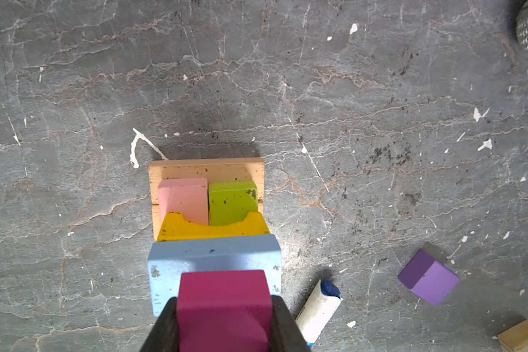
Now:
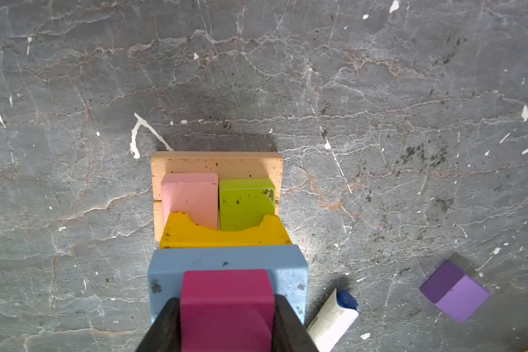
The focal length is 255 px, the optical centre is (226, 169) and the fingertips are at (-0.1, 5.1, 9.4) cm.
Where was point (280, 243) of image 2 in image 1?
[260, 233]
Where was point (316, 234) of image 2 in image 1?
[299, 230]
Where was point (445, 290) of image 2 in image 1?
[418, 276]
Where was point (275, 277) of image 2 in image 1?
[253, 261]
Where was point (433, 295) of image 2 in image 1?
[408, 282]
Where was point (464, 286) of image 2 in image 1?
[435, 272]
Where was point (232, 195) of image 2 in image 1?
[220, 196]
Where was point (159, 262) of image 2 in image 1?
[156, 252]
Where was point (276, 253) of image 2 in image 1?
[255, 241]
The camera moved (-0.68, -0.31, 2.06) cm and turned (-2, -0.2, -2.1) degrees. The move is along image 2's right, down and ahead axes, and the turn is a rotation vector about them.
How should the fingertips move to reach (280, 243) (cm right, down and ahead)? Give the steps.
In image 1: (260, 233)
Lens distortion: small
Corrected for the turn = (260, 233) rotated by (2, 0.2, 2.1) degrees = (258, 225)
Disparity in x = 258 - 280 = -22 px
Pixels from centre = 258 - 226 = 32 px
Depth = (focal length * move right - pixels from centre * move ahead) / disparity = (255 * (-0.68) - 32 * 2.06) / (-22) = (-173.4 - 65.92) / (-22) = -239.32 / (-22) = 10.9 cm
Right of the camera ~ 2.3 cm
Down from the camera ~ 3.0 cm
From the fingertips = (right, down, depth) - fingertips = (2.3, 3.0, 10.9) - (-0.1, 5.1, 9.4) = (2.4, -2.1, 1.5) cm
Between the fingers? no
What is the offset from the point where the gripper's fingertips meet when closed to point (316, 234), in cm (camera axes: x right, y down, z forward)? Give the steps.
In image 1: (299, 230)
Lens distortion: small
Corrected for the turn = (299, 230) rotated by (2, 0.2, 2.1) degrees = (297, 223)
Disparity in x = 297 - 316 = -19 px
Pixels from centre = 297 - 226 = 71 px
Depth = (focal length * move right - pixels from centre * move ahead) / disparity = (255 * (-0.68) - 71 * 2.06) / (-19) = (-173.4 - 146.26) / (-19) = -319.66 / (-19) = 16.8 cm
Right of the camera ~ 5.9 cm
Down from the camera ~ 4.1 cm
From the fingertips = (right, down, depth) - fingertips = (5.9, 4.1, 16.8) - (-0.1, 5.1, 9.4) = (6.0, -1.0, 7.4) cm
Between the fingers? no
